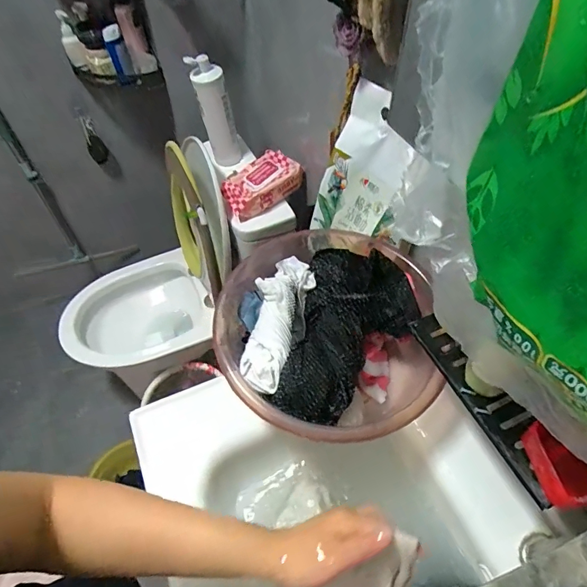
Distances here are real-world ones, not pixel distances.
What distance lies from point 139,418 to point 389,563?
1.337 ft

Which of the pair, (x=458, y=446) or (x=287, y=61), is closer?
(x=458, y=446)

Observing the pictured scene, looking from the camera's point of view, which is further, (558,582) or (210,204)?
(210,204)

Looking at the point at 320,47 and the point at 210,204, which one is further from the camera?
the point at 210,204

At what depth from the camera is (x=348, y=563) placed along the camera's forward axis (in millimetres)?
345

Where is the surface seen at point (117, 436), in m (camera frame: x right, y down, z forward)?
(-0.576, 0.470, 1.334)

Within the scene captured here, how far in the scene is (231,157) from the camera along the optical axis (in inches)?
43.06

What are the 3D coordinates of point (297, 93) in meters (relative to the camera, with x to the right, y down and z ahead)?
(0.013, -0.548, 1.120)

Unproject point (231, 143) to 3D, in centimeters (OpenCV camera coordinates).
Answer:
(-16.4, -39.7, 108.2)

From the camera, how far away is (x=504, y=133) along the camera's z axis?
0.246 metres

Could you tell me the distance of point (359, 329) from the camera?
56.8cm

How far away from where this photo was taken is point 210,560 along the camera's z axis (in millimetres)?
363

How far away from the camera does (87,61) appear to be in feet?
3.554

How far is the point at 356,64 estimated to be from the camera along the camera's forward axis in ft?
1.971

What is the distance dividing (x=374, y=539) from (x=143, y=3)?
1.054 m

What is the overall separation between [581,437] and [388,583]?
0.230 m

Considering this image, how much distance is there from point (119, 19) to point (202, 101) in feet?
0.831

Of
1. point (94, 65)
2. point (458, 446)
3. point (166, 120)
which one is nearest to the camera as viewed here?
point (458, 446)

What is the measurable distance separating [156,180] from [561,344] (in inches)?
52.50

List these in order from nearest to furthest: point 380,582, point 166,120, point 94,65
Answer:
1. point 380,582
2. point 94,65
3. point 166,120

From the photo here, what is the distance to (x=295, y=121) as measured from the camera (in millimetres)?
1186

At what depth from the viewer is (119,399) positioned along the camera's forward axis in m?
1.317

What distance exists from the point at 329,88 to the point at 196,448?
0.987 meters
